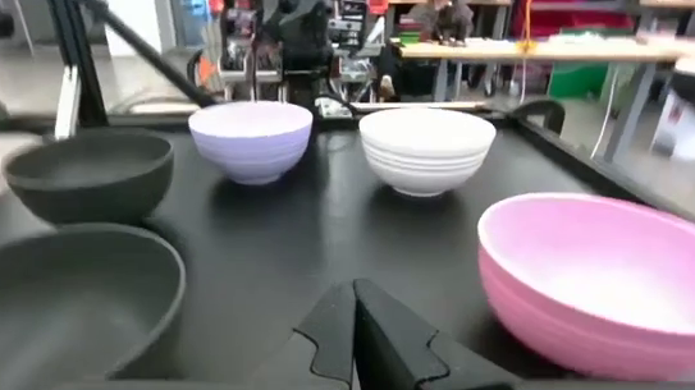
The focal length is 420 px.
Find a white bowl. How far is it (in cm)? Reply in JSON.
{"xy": [424, 133], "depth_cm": 51.8}
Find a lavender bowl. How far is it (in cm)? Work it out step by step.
Location: (247, 137)
Opposite edges: (196, 143), (307, 143)
Size in the image = 307 - 196 = 111 px
Actual size ~ 12.8 cm
Depth = focal length * actual size / size in the image = 420 * 12.8 / 111 = 48.4 cm
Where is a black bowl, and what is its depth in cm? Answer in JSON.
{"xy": [101, 183], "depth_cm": 34.2}
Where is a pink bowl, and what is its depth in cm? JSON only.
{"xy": [597, 266], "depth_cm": 30.8}
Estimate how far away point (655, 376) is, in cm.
21.1
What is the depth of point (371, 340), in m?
0.081
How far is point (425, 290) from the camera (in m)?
0.333
